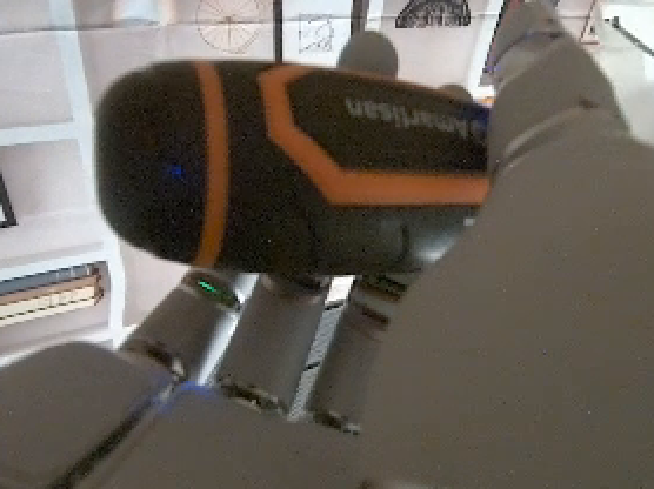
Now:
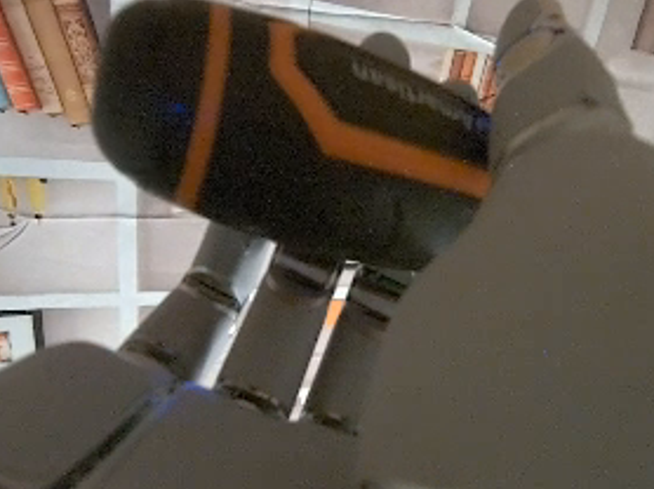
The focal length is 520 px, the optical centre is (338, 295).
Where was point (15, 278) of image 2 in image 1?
out of view
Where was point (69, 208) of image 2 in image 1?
out of view
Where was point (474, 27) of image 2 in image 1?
out of view
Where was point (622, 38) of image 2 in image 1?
out of view
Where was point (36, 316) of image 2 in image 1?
out of view
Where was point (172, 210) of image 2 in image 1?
[116, 18]
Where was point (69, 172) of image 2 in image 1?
out of view
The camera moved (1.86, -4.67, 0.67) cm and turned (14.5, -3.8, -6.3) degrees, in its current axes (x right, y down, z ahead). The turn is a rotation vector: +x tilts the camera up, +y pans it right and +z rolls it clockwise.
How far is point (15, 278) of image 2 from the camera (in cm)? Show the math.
Same point in image 1: out of view, so can't triangulate
Depth by eye ≈ 51.2 cm
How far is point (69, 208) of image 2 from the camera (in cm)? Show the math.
Same point in image 1: out of view, so can't triangulate
Depth by eye ≈ 49.4 cm
